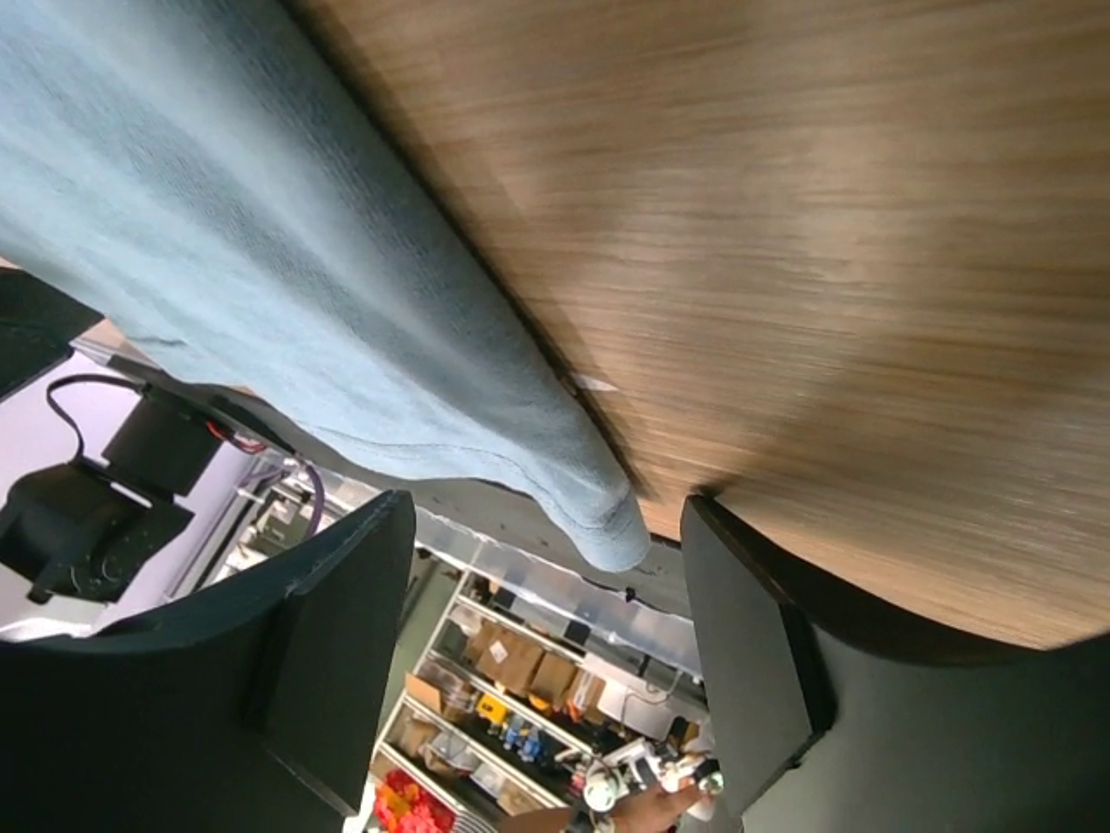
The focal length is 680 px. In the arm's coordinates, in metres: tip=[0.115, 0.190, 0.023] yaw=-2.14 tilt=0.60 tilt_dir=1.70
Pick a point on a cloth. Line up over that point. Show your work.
Cloth: pixel (202, 186)
Going straight down, the gripper lands at: (548, 491)
Error right in the image ~ -0.053 m
Error up in the image ~ 0.070 m
Image right, in the arm's axes = (cos(yaw), sin(yaw)) = (cos(-2.14), sin(-2.14)) = (-0.539, -0.842)
Image up, in the arm's axes = (-sin(yaw), cos(yaw)) = (0.842, -0.539)
Move = error right * image right + error up * image up = -0.053 * (-0.539, -0.842) + 0.070 * (0.842, -0.539) = (0.088, 0.007) m
Goal = tip + move = (0.115, 0.190) + (0.088, 0.007) = (0.203, 0.197) m
Distance to move = sqrt(0.088**2 + 0.007**2) = 0.088 m
Lined up before the move (within 0.02 m)? 0.088 >= 0.02, so no
